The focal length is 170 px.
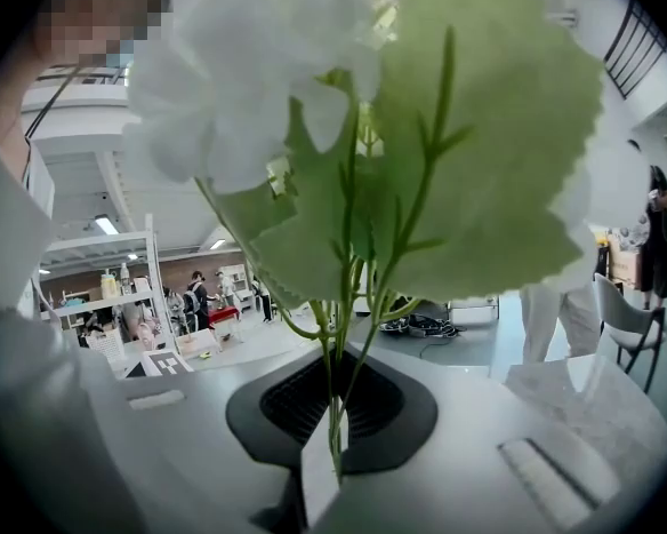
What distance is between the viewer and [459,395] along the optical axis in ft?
1.038

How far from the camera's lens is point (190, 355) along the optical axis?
137.2cm

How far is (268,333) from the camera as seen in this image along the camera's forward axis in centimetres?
369.8

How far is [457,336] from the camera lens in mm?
1606

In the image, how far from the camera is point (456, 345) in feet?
4.816

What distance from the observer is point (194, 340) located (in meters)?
1.691

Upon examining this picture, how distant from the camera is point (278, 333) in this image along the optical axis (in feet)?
11.865

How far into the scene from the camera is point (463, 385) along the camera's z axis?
339 millimetres
